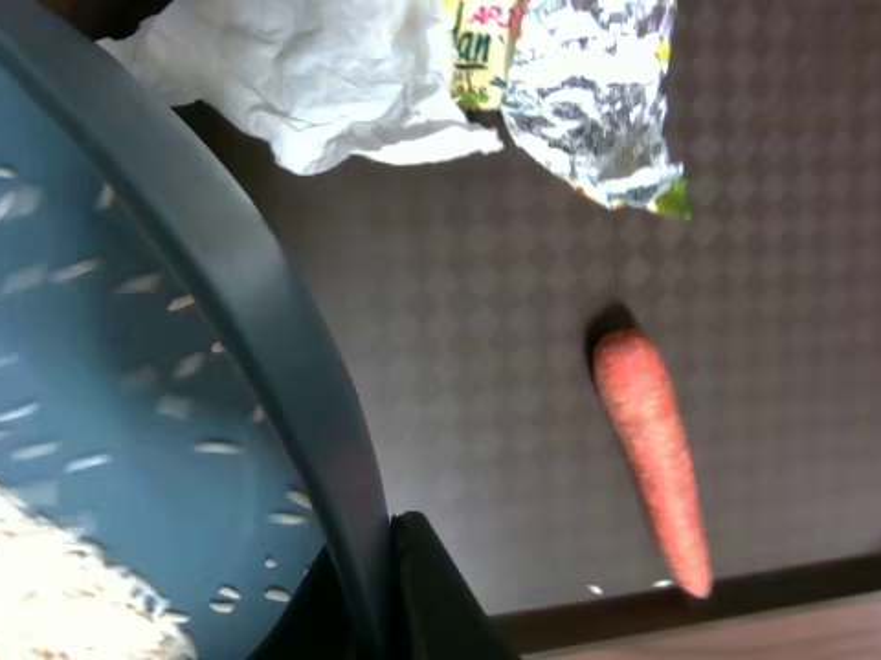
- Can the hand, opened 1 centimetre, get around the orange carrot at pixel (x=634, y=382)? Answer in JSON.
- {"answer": false}
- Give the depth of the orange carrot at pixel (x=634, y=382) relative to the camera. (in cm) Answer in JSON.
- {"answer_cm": 24}
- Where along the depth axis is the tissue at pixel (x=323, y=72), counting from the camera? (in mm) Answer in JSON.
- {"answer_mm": 207}
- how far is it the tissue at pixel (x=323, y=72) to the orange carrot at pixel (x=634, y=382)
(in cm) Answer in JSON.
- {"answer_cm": 17}
